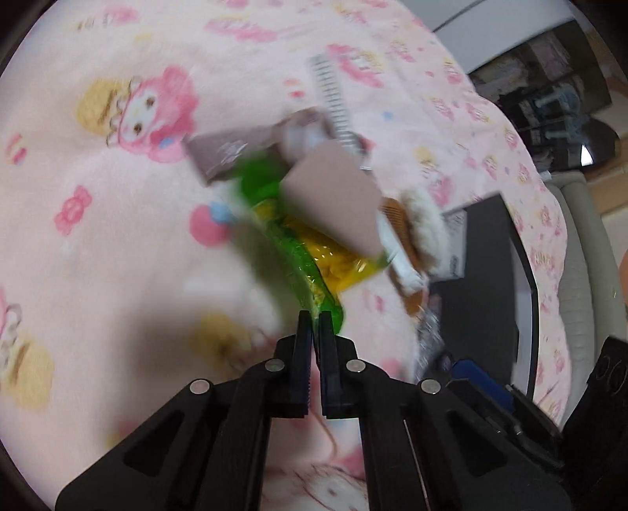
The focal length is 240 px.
what is distance of the green packet to the camera
=> From the viewpoint of this photo, the green packet is 12.0 centimetres away.
